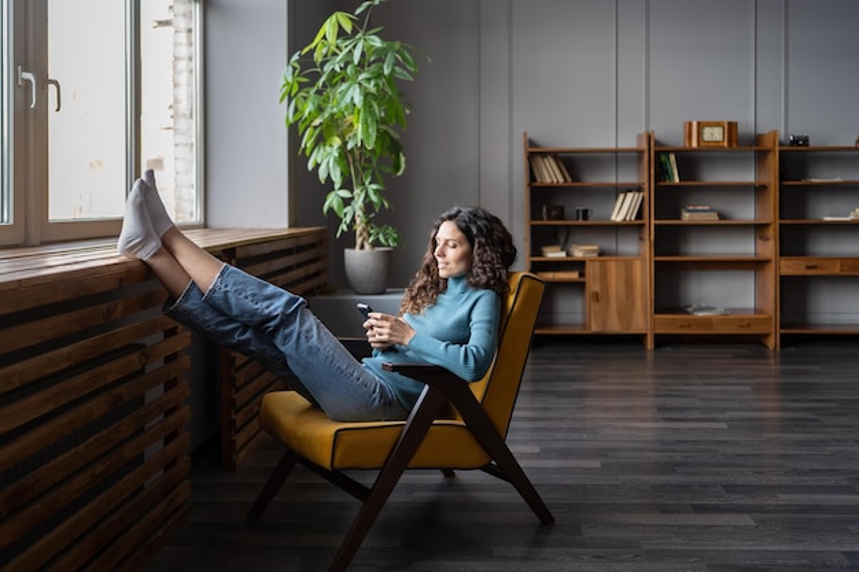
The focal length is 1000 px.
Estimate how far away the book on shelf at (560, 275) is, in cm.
755.5
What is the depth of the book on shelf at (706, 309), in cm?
753.5
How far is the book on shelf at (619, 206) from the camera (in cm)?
754.7
